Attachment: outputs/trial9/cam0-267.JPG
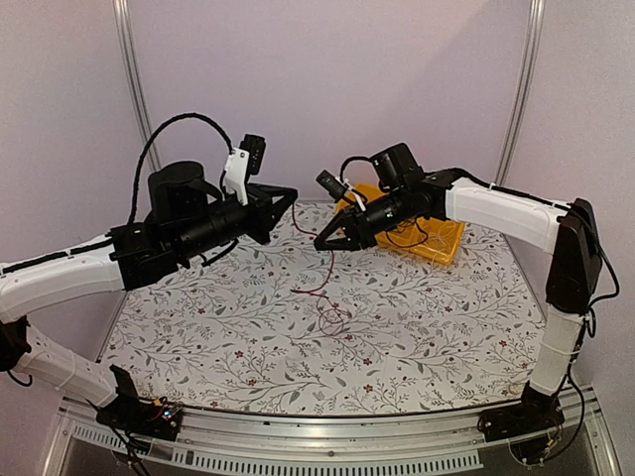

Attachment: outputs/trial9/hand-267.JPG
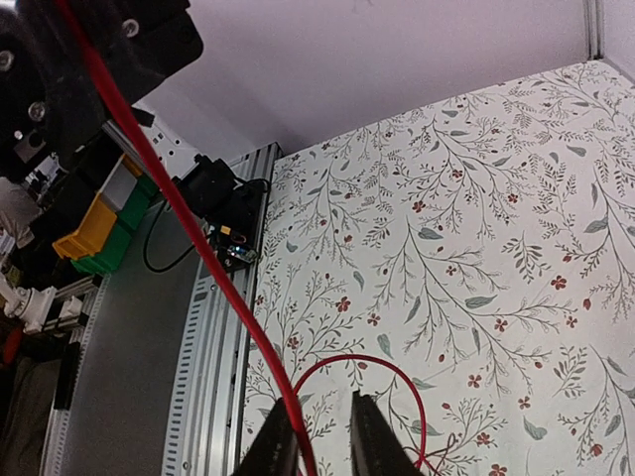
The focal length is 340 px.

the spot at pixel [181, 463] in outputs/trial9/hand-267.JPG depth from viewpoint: 34.8 centimeters.
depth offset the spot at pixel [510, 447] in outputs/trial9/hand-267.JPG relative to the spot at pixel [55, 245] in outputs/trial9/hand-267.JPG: -40.4 centimeters.
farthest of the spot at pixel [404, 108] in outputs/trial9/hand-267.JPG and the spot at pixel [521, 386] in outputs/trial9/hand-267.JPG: The spot at pixel [404, 108] in outputs/trial9/hand-267.JPG.
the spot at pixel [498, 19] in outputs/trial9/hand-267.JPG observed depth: 47.1 centimeters.
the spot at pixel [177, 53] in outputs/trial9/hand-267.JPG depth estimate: 11.1 centimeters.
